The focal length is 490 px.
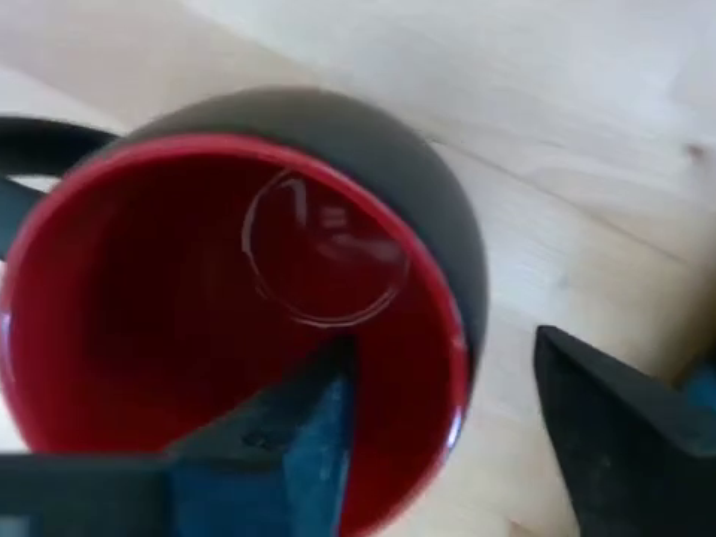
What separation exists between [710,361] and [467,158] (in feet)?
0.380

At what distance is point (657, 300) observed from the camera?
0.583 ft

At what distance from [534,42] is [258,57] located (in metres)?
0.095

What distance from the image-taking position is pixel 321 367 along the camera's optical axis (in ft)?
0.275

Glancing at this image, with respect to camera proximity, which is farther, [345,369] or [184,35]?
[184,35]

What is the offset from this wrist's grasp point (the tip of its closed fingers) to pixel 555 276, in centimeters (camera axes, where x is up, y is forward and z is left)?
(1.6, 7.3, -5.6)

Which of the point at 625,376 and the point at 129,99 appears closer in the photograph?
the point at 625,376

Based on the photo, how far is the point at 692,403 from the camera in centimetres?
6.6

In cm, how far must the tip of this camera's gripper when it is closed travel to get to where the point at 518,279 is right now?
8.7

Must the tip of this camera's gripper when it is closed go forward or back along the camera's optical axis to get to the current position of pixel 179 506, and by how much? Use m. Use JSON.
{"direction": "back", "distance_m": 0.071}

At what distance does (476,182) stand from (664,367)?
4.30 inches

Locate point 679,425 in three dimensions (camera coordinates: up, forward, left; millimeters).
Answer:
(-21, 60, -43)

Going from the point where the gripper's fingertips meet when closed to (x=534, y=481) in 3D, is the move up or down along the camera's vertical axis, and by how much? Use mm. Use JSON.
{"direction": "down", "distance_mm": 77}

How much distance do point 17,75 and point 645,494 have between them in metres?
0.227

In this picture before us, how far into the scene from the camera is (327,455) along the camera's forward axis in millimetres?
76

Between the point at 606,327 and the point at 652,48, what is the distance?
0.102m

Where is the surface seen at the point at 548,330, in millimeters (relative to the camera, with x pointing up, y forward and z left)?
(-14, 103, -42)

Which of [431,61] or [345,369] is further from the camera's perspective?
[431,61]

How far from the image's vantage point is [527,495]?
21.4 cm

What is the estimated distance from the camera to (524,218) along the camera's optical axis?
17.6cm

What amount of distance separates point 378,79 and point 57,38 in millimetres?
114

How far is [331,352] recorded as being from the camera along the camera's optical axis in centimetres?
9.0

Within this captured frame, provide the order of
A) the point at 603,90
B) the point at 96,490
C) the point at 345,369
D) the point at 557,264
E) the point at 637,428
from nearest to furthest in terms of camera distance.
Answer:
the point at 96,490, the point at 637,428, the point at 345,369, the point at 603,90, the point at 557,264

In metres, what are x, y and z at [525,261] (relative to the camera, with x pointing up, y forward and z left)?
(0.003, 0.181, -0.064)

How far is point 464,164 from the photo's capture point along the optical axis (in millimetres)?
173

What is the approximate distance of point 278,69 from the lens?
172 millimetres

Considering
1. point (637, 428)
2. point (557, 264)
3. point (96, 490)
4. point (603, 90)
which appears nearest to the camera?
point (96, 490)
